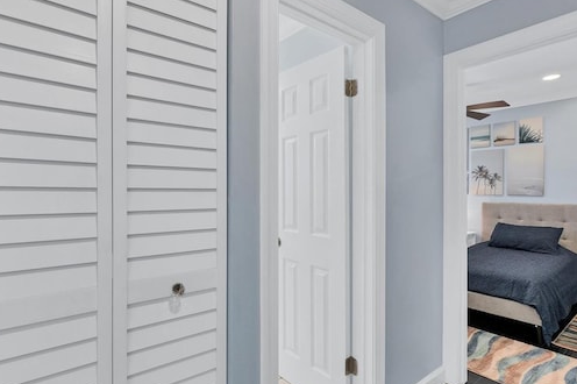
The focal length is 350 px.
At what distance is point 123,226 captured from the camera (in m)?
0.99

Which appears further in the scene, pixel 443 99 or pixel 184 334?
pixel 443 99

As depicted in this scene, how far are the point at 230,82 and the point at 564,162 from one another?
16.3ft

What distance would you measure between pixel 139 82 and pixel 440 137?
1.96 m

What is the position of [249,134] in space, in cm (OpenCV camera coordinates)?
(-15, -22, 128)

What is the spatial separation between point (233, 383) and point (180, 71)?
1098 mm

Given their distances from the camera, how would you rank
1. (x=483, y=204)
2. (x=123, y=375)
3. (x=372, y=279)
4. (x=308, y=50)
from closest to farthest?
(x=123, y=375)
(x=372, y=279)
(x=308, y=50)
(x=483, y=204)

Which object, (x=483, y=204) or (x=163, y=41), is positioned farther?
(x=483, y=204)

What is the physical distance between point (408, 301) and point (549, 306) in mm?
1848

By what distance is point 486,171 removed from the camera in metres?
5.31

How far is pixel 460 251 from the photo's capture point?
7.72 ft

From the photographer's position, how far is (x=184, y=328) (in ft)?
3.67

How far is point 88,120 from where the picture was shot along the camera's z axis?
93 cm

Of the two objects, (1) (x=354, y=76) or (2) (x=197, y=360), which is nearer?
(2) (x=197, y=360)

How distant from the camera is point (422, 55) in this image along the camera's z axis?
86.0 inches

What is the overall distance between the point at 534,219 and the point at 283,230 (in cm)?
409

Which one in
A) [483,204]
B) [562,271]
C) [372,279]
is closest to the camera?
[372,279]

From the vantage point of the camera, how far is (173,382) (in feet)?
3.61

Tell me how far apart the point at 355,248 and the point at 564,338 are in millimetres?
2572

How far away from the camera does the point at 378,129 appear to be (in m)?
1.85

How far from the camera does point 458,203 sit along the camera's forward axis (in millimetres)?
2360

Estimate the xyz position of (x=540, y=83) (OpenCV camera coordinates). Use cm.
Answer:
(290, -127, 421)

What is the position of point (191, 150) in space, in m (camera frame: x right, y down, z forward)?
(-0.32, -0.14, 1.13)
